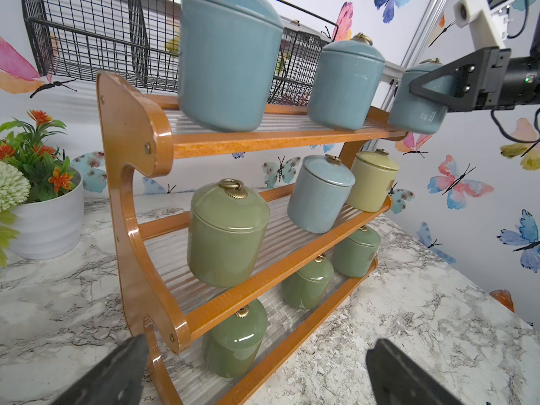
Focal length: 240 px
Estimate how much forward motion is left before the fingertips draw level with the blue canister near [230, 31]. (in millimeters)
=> 122
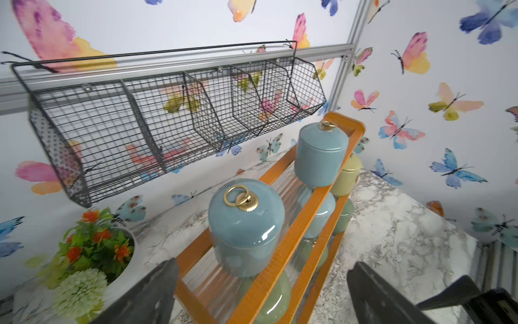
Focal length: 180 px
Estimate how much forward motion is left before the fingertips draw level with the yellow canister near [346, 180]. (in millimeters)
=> 317
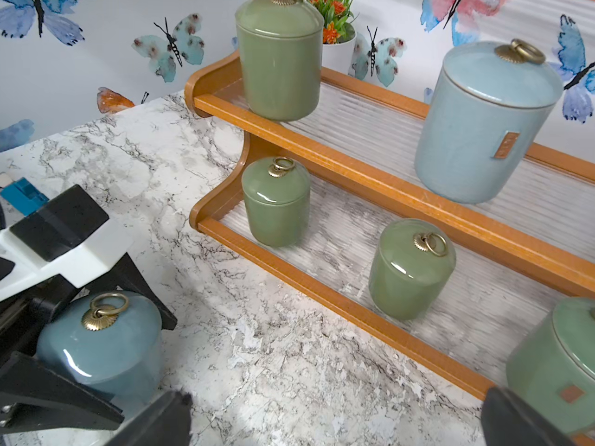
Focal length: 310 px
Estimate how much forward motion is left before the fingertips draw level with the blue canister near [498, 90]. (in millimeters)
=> 149
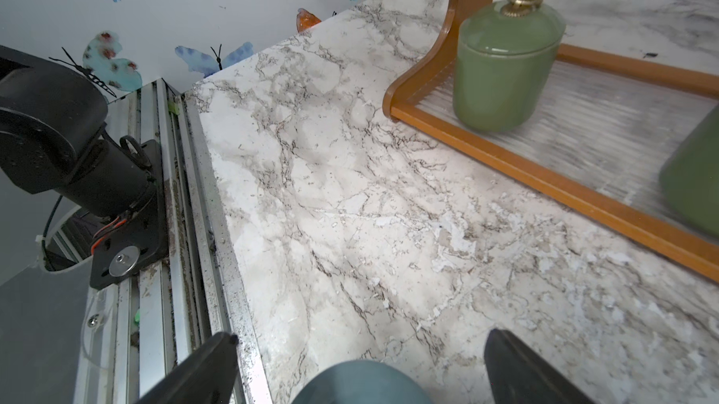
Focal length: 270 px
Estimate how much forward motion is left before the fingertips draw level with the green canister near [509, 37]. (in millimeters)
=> 157
